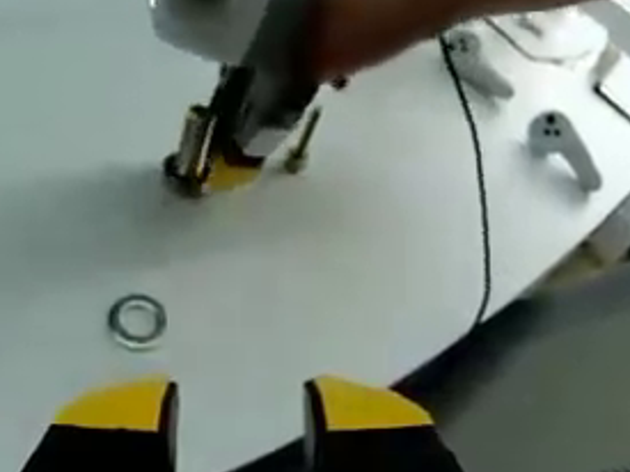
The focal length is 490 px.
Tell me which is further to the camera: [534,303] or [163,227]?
[534,303]

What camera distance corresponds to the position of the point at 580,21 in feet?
5.030

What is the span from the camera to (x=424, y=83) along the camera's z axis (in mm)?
610

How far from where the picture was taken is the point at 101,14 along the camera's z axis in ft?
1.513

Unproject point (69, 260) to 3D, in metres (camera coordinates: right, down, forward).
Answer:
(-0.153, 0.019, 0.279)

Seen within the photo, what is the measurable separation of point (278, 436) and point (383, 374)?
86 millimetres

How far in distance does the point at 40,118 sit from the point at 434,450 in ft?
1.230

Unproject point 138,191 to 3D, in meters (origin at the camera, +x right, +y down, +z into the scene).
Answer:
(-0.127, -0.031, 0.333)

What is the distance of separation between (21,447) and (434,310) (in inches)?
11.56

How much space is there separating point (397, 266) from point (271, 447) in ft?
0.584

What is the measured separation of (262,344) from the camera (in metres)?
0.297

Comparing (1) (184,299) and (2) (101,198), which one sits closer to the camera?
(1) (184,299)

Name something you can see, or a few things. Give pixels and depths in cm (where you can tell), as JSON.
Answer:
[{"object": "small loose bolt", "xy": [296, 159], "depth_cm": 40.3}, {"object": "cable", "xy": [482, 205]}, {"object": "steel washer", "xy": [136, 321], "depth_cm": 27.3}]

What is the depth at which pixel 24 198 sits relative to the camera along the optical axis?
0.952ft

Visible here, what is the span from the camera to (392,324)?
343 mm

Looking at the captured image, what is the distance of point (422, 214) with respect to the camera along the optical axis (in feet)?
1.421

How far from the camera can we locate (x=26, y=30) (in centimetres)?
39.9

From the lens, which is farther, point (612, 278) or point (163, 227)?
point (612, 278)
